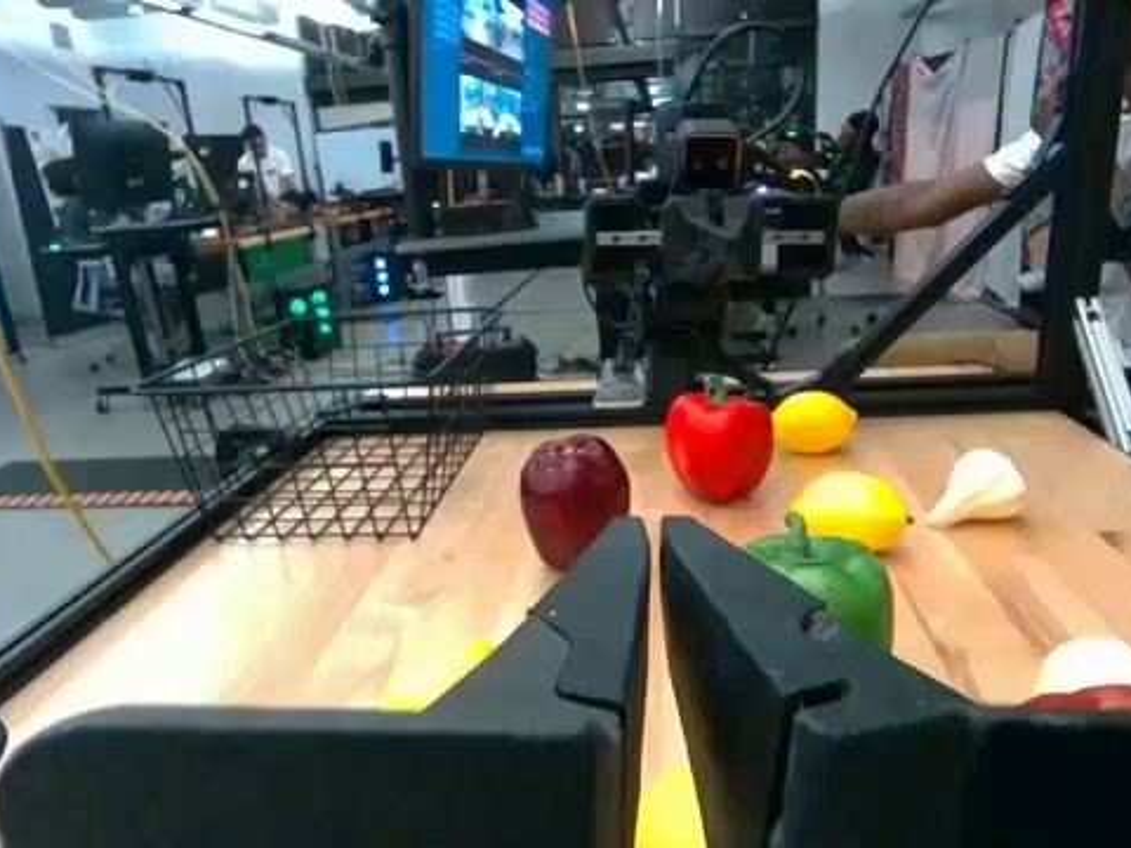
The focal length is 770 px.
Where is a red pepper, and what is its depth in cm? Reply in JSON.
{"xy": [722, 448], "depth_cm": 54.7}
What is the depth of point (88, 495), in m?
3.09
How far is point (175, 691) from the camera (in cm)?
40.1
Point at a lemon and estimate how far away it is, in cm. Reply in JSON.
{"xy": [816, 420], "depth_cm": 64.0}
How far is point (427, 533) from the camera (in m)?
0.56
